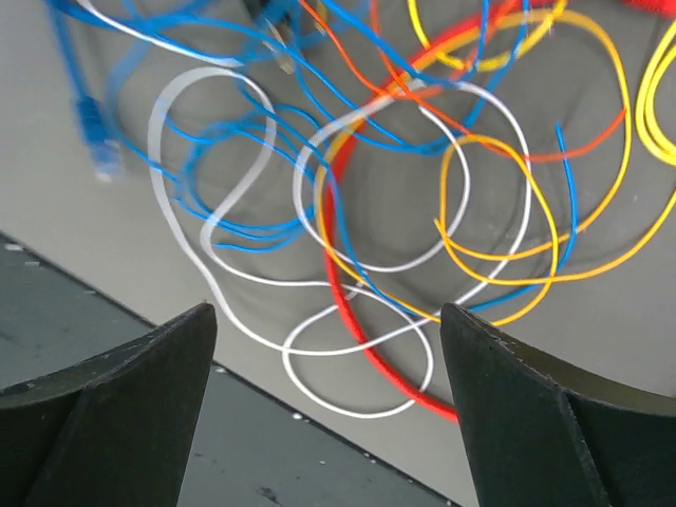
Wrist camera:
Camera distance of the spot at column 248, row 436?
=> The depth is 0.253 m.
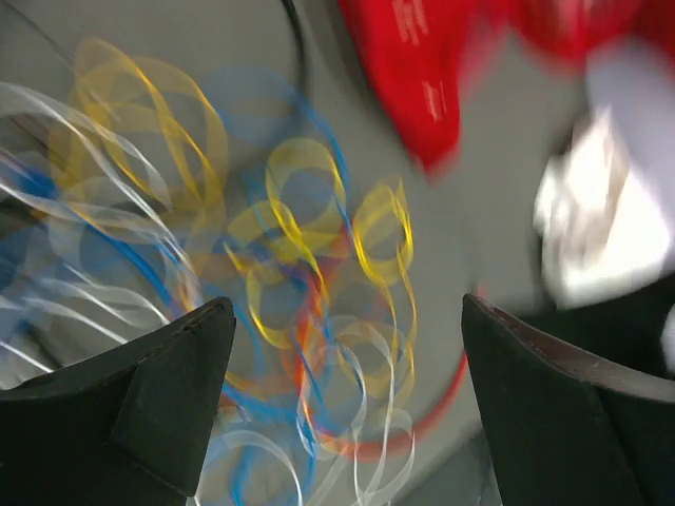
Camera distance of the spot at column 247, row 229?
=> The depth is 0.314 m.
